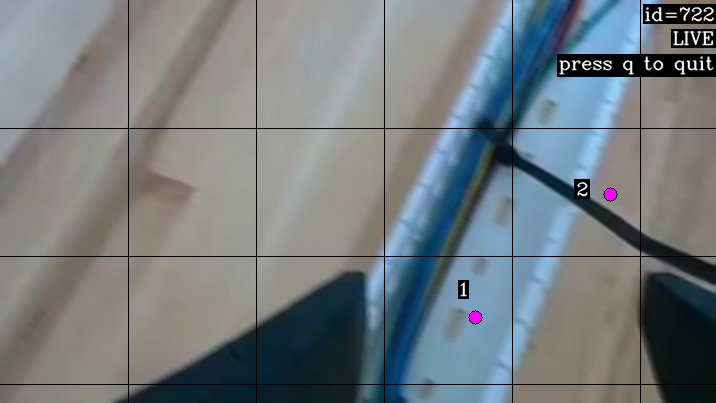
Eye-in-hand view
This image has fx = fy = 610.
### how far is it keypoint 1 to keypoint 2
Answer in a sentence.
Measured point to point, keypoint 1 and keypoint 2 are 3.1 inches apart.

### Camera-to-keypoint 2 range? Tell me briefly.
The camera's distance to keypoint 2 comes out to 9.6 inches.

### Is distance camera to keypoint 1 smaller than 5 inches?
no

